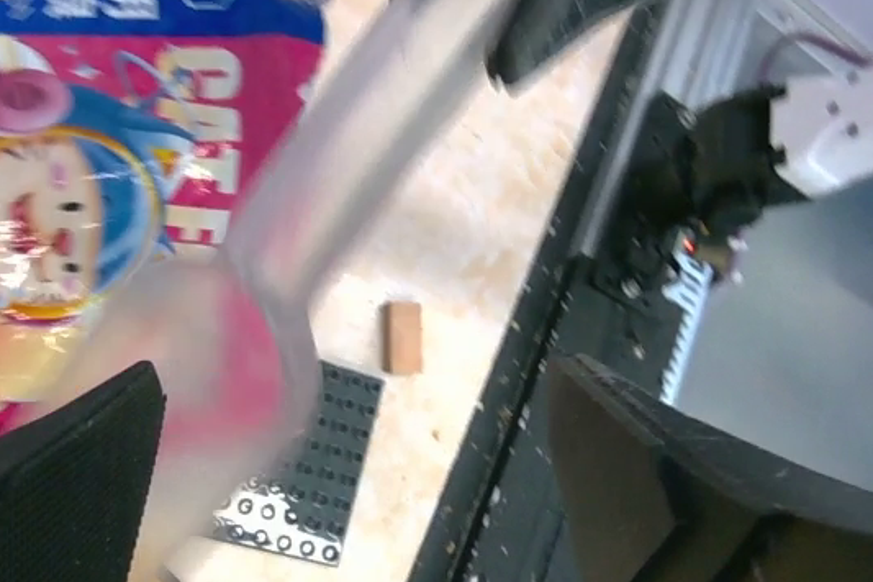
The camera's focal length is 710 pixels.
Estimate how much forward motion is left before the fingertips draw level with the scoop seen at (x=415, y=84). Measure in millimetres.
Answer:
Around 45 millimetres
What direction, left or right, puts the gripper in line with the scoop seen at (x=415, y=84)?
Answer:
Right
